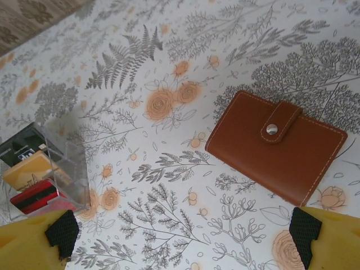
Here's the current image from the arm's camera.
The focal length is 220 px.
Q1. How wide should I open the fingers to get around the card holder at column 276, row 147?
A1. 104 mm

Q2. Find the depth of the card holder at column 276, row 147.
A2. 197 mm

